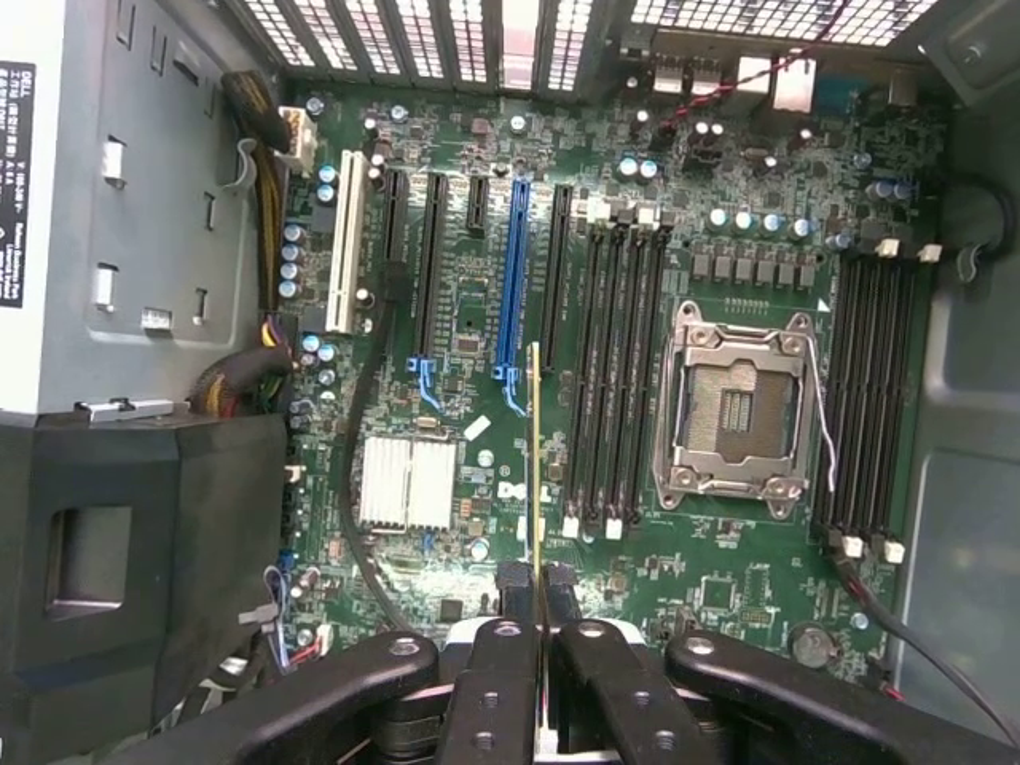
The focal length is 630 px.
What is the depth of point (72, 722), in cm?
18.4
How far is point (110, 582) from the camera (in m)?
0.186
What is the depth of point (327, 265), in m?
0.310
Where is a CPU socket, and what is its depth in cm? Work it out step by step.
Pixel: (735, 415)
Edge pixels: (728, 496), (745, 328)
Span in the image = √((745 - 728)² + (496 - 328)²) = 169 px
Real span ≈ 8.3 cm
Distance = focal length · real span / span in the image = 630 · 8.3 / 169 = 30.9 cm
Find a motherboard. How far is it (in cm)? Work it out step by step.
Pixel: (625, 266)
Edge pixels: (301, 347), (916, 384)
Span in the image = √((916 - 301)² + (384 - 347)²) = 616 px
Real span ≈ 30.5 cm
Distance = focal length · real span / span in the image = 630 · 30.5 / 616 = 31.2 cm
